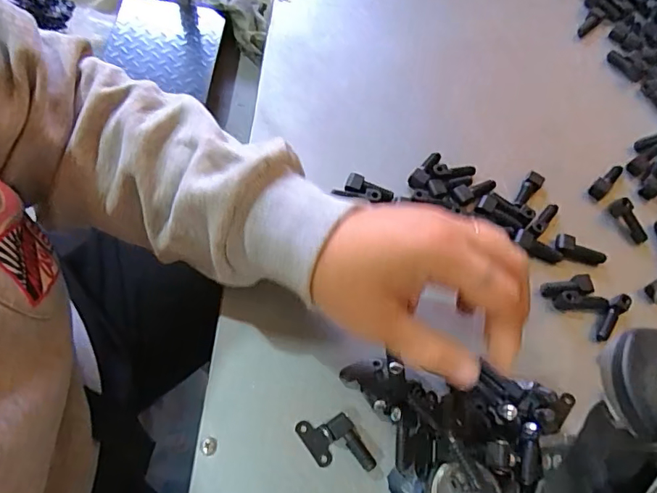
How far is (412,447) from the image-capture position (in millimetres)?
287

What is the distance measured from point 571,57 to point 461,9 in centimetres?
11.1

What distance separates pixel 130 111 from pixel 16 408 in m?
0.174

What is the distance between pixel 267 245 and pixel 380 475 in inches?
5.96

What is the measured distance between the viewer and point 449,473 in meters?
0.267

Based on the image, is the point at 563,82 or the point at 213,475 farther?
the point at 563,82

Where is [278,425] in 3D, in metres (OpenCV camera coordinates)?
(-0.031, 0.109, 0.287)

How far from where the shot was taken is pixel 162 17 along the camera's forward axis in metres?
1.411

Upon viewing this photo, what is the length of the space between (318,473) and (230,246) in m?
0.143

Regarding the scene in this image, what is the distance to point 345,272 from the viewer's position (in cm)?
23.6

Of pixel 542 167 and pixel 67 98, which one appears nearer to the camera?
pixel 67 98

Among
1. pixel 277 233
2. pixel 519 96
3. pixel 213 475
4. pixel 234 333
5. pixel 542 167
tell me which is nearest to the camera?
pixel 277 233

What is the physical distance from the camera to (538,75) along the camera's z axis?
43.9 centimetres

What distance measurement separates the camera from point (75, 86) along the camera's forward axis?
0.286 m

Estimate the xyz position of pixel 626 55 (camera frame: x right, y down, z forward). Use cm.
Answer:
(26.9, -17.2, 45.3)

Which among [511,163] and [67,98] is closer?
[67,98]

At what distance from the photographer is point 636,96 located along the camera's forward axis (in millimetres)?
436

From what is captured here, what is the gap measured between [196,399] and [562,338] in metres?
0.448

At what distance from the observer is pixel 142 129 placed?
280 millimetres

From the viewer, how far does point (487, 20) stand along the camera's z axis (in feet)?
1.550

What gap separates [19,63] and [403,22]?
0.324 meters

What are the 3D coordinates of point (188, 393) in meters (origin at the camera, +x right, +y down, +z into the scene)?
(-0.178, 0.188, 0.603)

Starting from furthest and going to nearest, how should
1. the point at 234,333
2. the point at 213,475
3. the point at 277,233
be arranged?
the point at 234,333
the point at 213,475
the point at 277,233
